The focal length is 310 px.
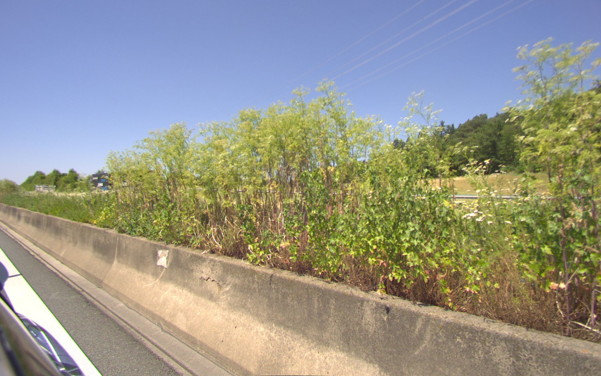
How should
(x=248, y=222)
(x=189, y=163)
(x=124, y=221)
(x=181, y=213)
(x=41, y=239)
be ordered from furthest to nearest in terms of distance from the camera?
(x=41, y=239) > (x=124, y=221) > (x=181, y=213) > (x=248, y=222) > (x=189, y=163)

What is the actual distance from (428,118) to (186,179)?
2795 mm

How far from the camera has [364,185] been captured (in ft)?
9.30

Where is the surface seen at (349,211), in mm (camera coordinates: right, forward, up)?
(491, 2838, -219)

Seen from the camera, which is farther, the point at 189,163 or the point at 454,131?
the point at 189,163

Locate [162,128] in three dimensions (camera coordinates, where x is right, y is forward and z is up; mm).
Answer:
(-2286, 5370, 973)

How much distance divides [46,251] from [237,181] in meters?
7.18

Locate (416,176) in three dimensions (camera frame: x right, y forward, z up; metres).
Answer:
(0.99, 2.55, 0.08)

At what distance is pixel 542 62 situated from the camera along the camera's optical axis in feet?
5.75

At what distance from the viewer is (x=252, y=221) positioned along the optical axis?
4.35 meters

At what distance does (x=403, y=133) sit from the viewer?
2.71 meters

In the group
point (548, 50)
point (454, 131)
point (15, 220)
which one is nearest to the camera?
point (548, 50)

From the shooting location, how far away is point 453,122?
101 inches

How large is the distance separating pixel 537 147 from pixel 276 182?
2.30m

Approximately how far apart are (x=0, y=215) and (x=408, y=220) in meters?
22.2

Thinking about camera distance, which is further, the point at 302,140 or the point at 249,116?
the point at 249,116

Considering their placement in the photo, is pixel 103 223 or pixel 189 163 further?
pixel 103 223

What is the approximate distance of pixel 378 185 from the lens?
2679 mm

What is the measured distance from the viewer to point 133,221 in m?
4.95

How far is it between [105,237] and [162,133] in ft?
6.92

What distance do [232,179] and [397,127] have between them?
5.51 feet

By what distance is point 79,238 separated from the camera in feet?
21.7

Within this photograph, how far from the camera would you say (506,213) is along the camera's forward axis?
2.19m
